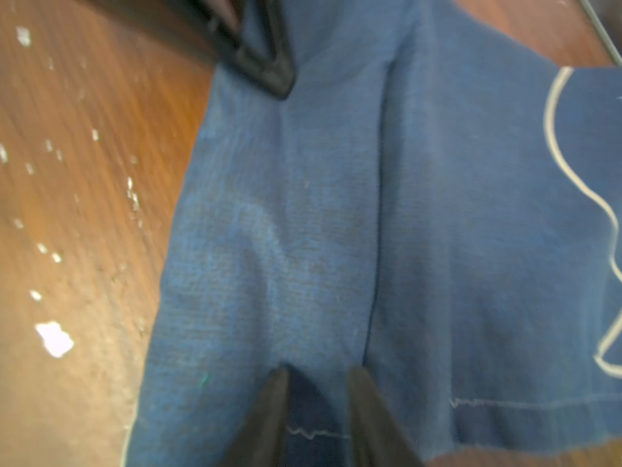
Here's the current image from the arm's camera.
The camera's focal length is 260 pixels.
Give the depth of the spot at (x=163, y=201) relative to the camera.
approximately 12.3 centimetres

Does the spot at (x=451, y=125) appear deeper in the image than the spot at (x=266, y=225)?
yes

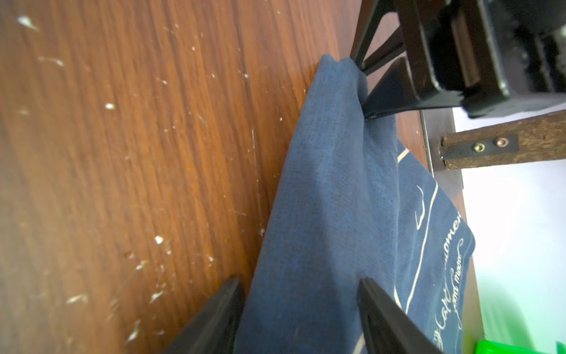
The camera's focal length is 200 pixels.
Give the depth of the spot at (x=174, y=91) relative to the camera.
approximately 9.1 centimetres

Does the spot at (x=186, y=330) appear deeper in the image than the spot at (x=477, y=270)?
no

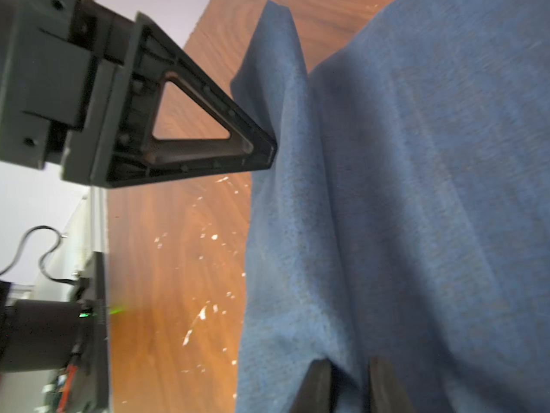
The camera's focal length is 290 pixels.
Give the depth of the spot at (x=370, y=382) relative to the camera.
approximately 7.1 centimetres

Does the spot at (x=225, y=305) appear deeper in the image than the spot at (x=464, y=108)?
yes

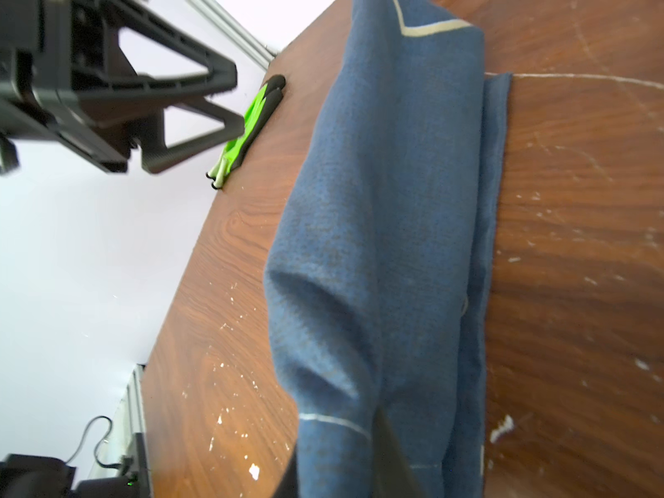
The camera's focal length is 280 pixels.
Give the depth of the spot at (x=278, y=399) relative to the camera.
approximately 22.4 centimetres

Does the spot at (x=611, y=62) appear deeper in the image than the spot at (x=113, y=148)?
no

